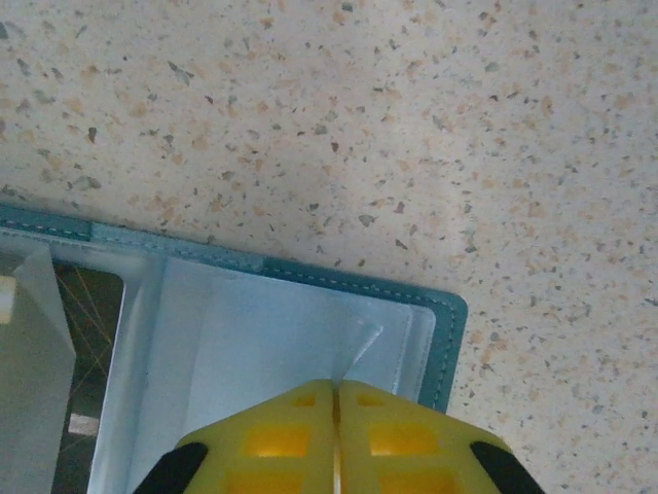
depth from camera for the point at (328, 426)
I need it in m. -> Roughly 0.069 meters from the viewpoint.
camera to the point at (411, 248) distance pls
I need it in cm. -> 11.2 centimeters, roughly.
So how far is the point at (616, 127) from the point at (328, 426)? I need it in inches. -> It's about 4.6 inches.
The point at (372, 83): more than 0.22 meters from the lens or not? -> no
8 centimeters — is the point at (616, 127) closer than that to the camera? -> no
